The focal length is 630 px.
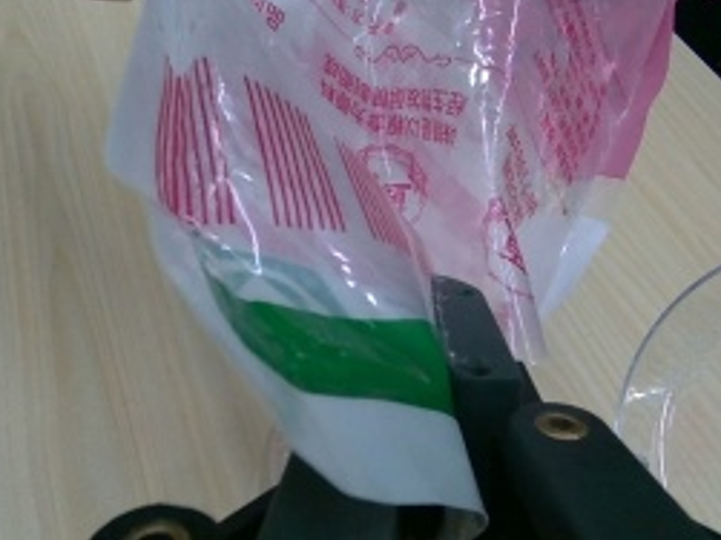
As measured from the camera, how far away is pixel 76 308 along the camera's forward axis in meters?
0.26

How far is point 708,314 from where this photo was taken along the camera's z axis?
0.498 ft

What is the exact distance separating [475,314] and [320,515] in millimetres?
44

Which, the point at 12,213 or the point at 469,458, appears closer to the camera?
the point at 469,458

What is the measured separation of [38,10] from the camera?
14.27 inches

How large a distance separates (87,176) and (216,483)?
0.531ft

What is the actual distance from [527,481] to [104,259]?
0.813 ft

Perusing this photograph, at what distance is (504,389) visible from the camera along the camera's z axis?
0.08 meters

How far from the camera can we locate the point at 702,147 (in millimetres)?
457

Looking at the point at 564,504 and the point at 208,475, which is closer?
the point at 564,504

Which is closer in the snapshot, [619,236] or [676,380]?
[676,380]

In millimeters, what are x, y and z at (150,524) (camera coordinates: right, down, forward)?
(-20, 25, 60)

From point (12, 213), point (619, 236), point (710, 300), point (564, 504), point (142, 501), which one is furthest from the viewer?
point (619, 236)

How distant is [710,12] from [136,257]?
62.15 inches

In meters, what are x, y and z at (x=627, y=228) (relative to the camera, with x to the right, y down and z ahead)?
(0.163, -0.025, 0.380)

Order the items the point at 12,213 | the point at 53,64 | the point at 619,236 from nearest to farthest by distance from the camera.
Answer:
the point at 12,213, the point at 53,64, the point at 619,236

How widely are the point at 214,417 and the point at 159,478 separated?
0.099ft

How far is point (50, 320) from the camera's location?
0.828ft

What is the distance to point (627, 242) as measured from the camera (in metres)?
0.37

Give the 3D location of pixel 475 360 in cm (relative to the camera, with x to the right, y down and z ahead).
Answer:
(1.5, 1.2, 8.3)

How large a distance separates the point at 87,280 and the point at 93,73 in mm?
138

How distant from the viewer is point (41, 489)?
215mm

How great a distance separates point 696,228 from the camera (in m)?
0.40
